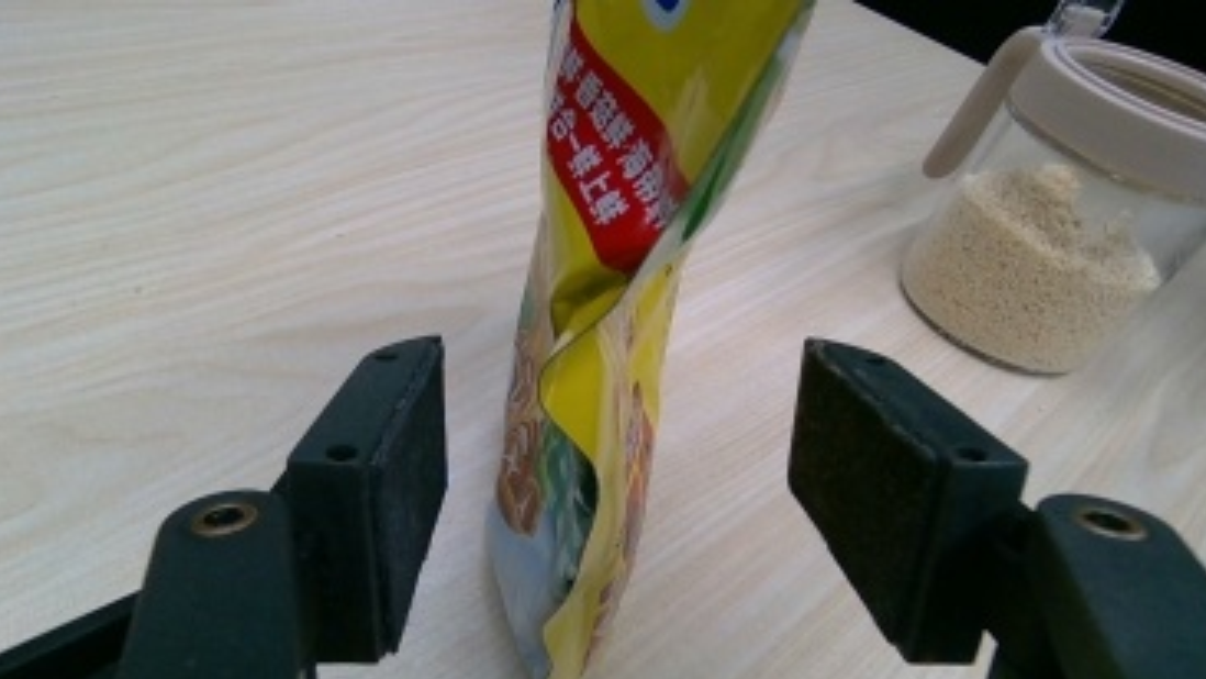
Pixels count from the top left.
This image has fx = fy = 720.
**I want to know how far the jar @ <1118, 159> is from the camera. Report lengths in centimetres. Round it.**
Approx. 21 centimetres

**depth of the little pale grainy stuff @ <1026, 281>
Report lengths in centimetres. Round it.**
Approx. 25 centimetres

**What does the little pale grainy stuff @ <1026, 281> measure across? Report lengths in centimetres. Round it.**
Approx. 7 centimetres

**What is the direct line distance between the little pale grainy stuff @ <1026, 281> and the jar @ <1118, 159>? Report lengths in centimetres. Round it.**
Approx. 5 centimetres

